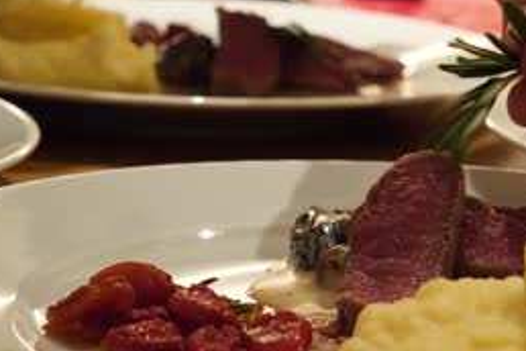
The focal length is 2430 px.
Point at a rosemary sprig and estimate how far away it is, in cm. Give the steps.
Pixel: (490, 88)
Endpoints: (445, 149), (518, 9)
Span in the image = √((518 − 445)² + (149 − 9)²) = 158 px
Physical span ≈ 5.2 cm
Distance = focal length × physical span / span in the image = 2430 × 5.2 / 158 = 80.0 cm
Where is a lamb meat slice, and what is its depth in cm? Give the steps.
Pixel: (402, 233)
Endpoints: (343, 331), (449, 156)
Span in the image = √((449 − 343)² + (331 − 156)²) = 205 px
Physical span ≈ 6.4 cm
Distance = focal length × physical span / span in the image = 2430 × 6.4 / 205 = 75.9 cm
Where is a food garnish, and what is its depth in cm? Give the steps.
Pixel: (178, 325)
Endpoints: (51, 305), (308, 349)
Span in the image = √((308 − 51)² + (349 − 305)²) = 261 px
Physical span ≈ 7.3 cm
Distance = focal length × physical span / span in the image = 2430 × 7.3 / 261 = 68.0 cm
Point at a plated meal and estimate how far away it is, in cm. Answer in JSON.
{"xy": [437, 317], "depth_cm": 64.8}
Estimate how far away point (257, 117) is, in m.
0.963
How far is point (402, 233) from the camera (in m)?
0.754
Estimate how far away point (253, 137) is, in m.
0.979
